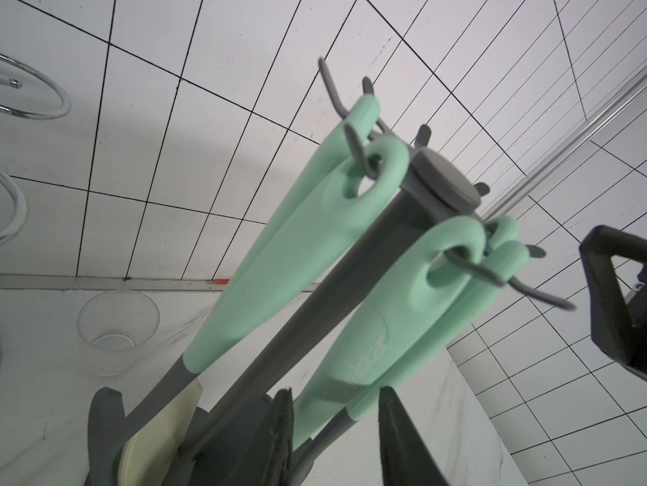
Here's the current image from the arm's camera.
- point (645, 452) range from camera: 510 mm.
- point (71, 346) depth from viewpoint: 329 mm.
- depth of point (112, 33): 256 mm.
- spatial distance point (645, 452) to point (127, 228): 1004 mm.
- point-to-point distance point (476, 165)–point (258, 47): 486 mm.
